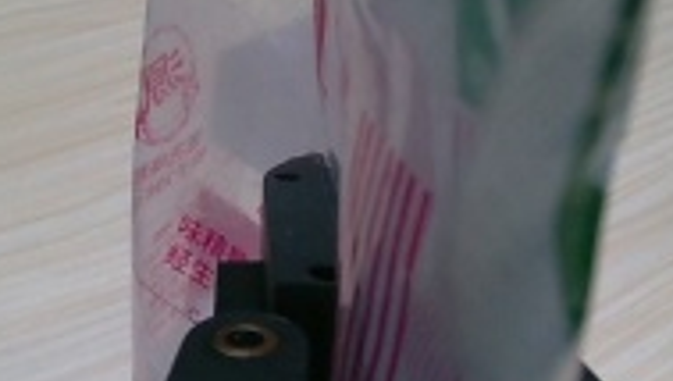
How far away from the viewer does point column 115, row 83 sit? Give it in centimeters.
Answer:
38.4
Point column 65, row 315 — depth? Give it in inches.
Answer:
11.5
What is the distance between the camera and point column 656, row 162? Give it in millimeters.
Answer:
382
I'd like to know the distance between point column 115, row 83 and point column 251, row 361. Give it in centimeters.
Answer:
33.5
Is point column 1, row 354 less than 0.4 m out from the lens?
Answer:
yes
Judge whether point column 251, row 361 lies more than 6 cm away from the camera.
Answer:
yes
